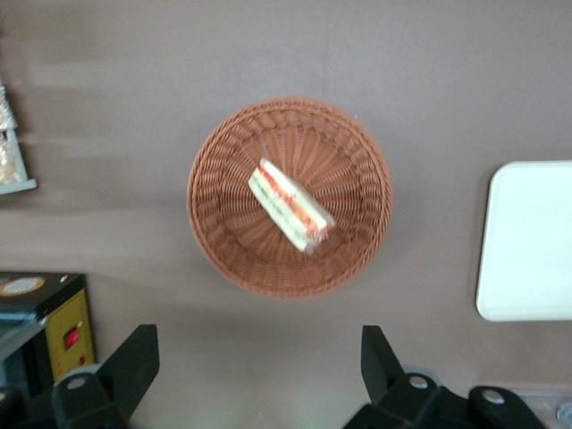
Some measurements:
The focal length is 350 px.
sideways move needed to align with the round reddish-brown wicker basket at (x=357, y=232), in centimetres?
right: 12.1 centimetres
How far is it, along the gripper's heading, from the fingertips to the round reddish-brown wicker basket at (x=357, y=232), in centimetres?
approx. 36.9 centimetres
